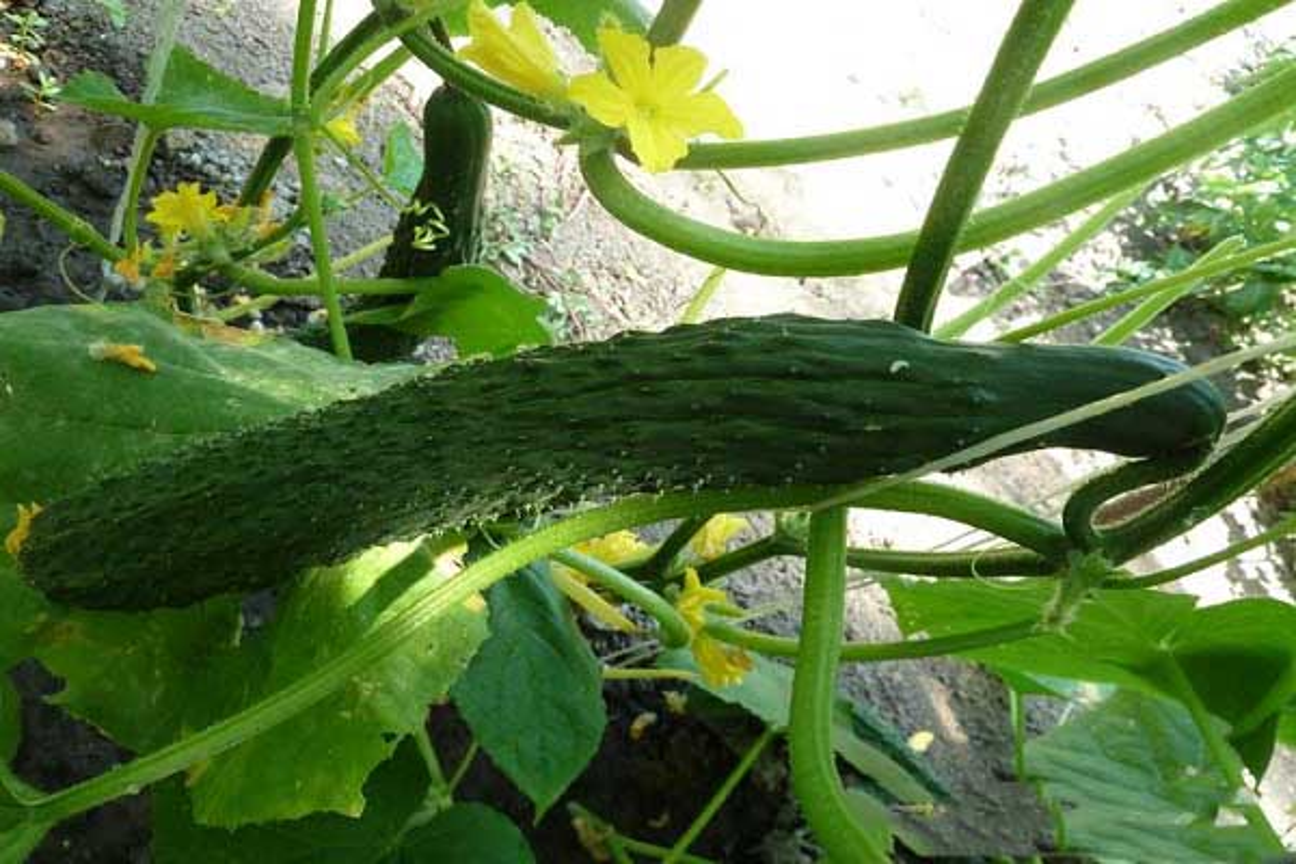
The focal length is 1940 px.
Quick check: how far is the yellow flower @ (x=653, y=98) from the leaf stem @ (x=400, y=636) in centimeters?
~14.6 cm
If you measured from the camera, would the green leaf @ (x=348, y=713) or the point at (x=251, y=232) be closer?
the green leaf @ (x=348, y=713)
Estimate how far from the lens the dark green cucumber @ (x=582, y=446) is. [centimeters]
~46.8 cm
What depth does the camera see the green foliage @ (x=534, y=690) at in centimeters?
~62.3 cm
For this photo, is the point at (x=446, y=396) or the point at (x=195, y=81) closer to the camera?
the point at (x=446, y=396)
